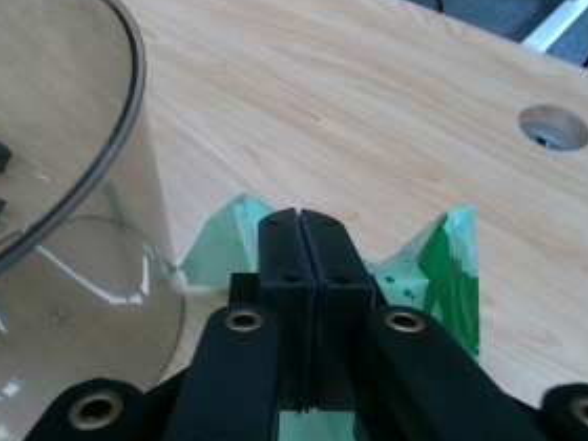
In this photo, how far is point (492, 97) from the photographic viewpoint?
37.8cm

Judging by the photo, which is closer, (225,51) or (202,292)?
(202,292)

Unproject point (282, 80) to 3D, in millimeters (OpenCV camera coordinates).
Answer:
(-10, -115, 379)

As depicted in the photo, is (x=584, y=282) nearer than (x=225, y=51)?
Yes

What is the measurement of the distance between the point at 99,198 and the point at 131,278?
0.048 metres

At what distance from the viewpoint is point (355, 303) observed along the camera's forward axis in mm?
80

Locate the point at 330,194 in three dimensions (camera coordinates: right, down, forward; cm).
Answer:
(2.4, -1.8, 31.1)

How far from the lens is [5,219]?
10.62 inches

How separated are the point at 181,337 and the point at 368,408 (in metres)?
0.188

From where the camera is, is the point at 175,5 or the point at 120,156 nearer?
the point at 120,156

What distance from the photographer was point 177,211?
0.296 m

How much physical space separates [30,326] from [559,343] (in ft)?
0.853

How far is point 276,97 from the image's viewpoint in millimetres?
366

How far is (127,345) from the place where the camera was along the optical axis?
17.7 cm

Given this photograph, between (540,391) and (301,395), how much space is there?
0.685ft

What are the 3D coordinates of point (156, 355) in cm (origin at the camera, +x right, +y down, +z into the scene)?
(-6.6, 6.5, 21.3)

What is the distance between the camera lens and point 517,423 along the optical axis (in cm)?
5.4

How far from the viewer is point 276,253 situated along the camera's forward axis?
0.092 metres

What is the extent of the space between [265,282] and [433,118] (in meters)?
0.313

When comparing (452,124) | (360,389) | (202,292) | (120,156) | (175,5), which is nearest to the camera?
(360,389)

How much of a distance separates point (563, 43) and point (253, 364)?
1.752 metres

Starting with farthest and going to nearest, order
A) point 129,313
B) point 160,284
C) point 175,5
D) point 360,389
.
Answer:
point 175,5 > point 160,284 > point 129,313 > point 360,389

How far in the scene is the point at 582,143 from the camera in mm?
352
